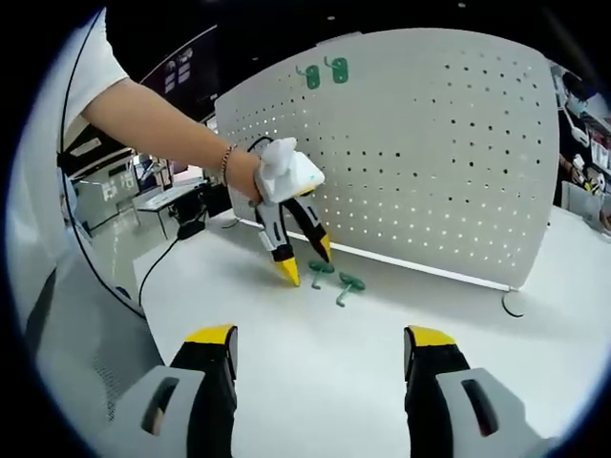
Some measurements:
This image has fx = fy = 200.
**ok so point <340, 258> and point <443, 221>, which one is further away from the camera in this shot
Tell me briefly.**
Point <340, 258>.

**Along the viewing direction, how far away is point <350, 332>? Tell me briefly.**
It's roughly 218 mm from the lens.

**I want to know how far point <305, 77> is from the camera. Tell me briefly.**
The camera is 263 mm from point <305, 77>.

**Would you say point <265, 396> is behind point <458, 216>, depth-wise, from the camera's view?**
no

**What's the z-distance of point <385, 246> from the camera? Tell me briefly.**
Around 325 mm.

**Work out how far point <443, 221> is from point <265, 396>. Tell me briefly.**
About 308 mm apart.

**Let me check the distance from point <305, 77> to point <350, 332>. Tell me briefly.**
Close to 386 mm.

